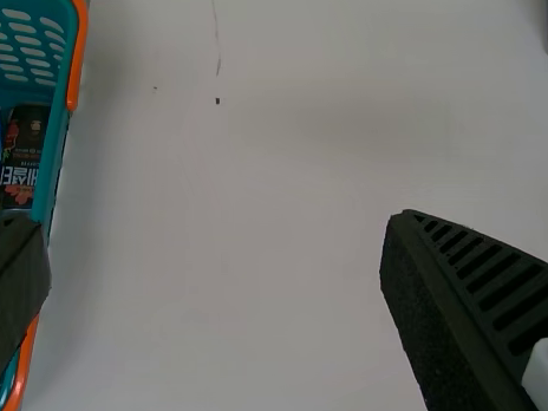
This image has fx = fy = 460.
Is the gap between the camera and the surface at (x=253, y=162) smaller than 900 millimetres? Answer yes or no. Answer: Yes.
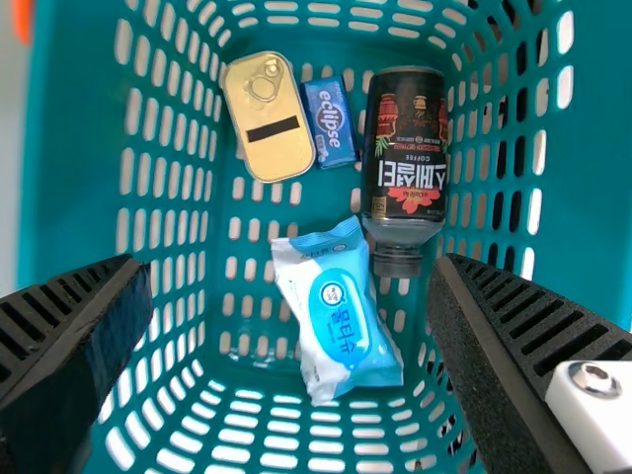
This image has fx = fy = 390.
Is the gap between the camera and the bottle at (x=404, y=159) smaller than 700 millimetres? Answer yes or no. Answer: Yes.
